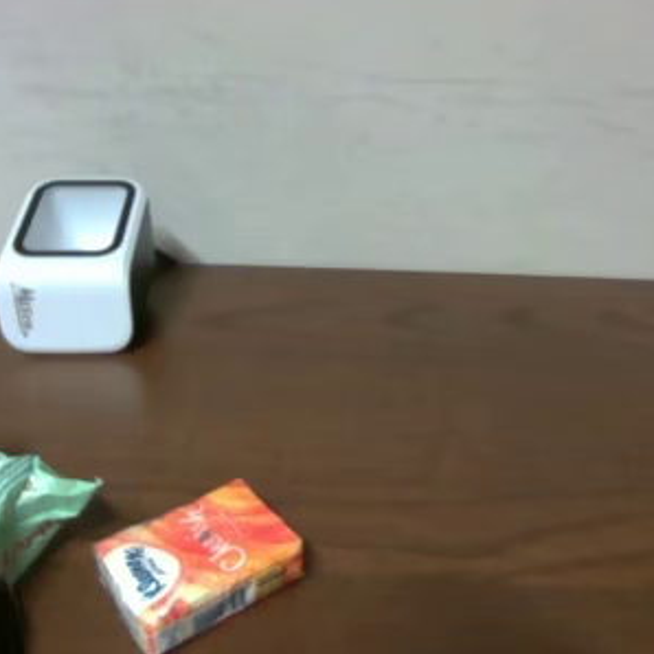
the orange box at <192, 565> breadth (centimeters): 7.3
